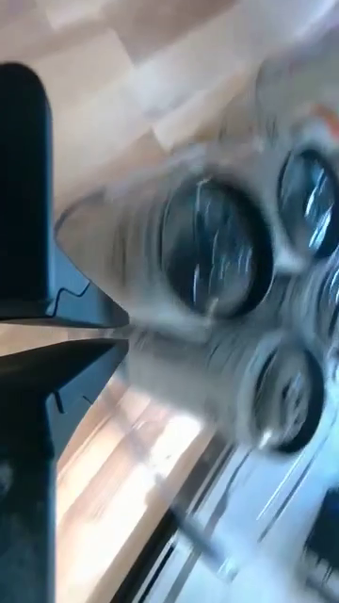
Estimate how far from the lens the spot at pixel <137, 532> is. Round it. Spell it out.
Twenty-nine centimetres
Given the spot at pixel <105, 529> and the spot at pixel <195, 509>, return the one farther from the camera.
The spot at pixel <195, 509>
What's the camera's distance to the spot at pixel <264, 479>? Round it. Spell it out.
Thirty-nine centimetres
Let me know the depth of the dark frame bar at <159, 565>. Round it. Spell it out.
Twenty-nine centimetres
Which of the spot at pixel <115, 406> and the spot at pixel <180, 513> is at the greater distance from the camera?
The spot at pixel <180, 513>
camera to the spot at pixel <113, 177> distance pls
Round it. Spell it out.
Twenty-five centimetres
